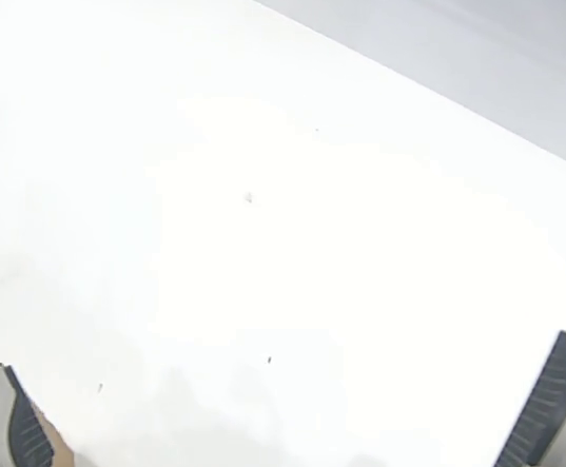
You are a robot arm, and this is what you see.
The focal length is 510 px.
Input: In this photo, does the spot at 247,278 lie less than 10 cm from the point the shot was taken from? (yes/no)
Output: No
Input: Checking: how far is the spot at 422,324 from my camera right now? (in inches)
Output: Its depth is about 10.5 in.
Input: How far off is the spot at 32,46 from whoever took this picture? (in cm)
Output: It's 37.2 cm away.
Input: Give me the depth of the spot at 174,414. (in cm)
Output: The camera is 21.1 cm from the spot at 174,414.
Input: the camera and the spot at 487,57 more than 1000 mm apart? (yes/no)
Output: Yes
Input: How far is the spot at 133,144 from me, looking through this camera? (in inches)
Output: 12.6 in from the camera.
